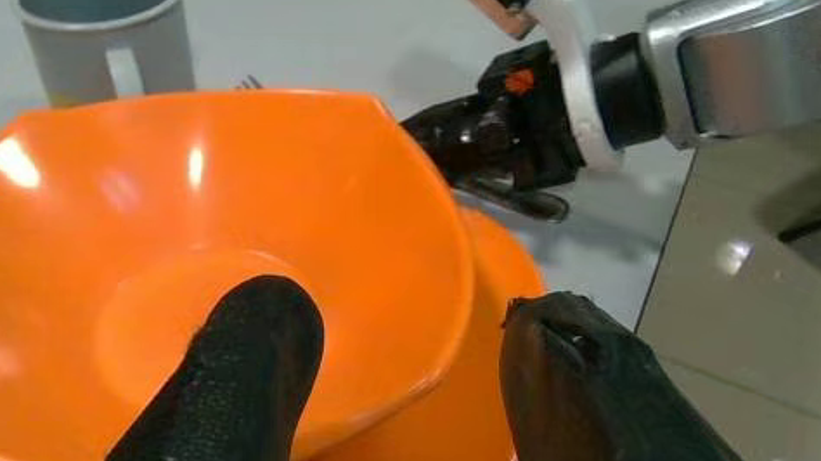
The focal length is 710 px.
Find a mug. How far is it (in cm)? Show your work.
Pixel: (137, 47)
Endpoints: (28, 40), (184, 19)
Size in pixels = √((184 − 28)² + (40 − 19)²) = 157 px
Real size ≈ 7.3 cm
Distance from the camera = focal length × real size / size in pixels = 710 × 7.3 / 157 = 33.0 cm
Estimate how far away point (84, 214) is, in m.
0.29
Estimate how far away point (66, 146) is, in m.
0.29
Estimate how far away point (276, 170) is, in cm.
30.0
